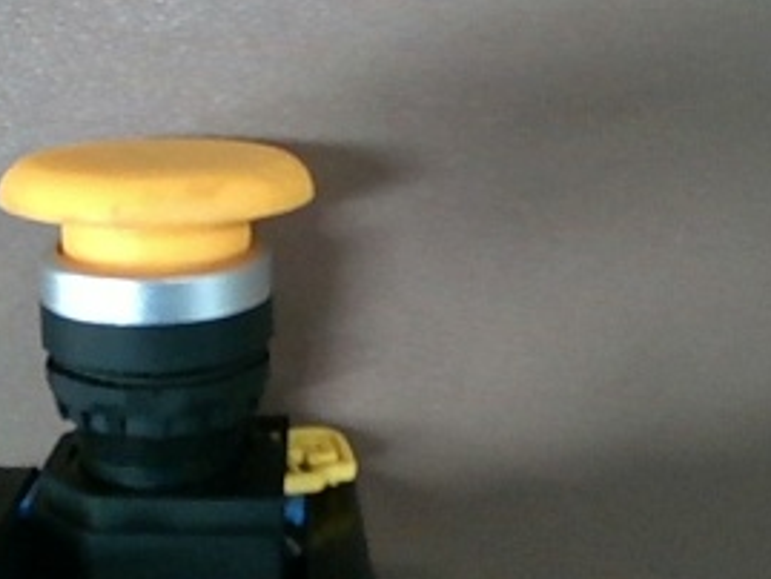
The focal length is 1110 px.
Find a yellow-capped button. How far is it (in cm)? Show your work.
Pixel: (144, 207)
Edge pixels: (4, 207), (296, 207)
Size in pixels = 296 − 4 = 292 px
Physical size ≈ 3.6 cm
Distance from the camera = focal length × physical size ÷ size in pixels = 1110 × 3.6 ÷ 292 = 13.7 cm
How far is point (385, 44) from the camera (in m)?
0.152
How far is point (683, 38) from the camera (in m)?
0.143
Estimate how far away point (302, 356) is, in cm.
15.8
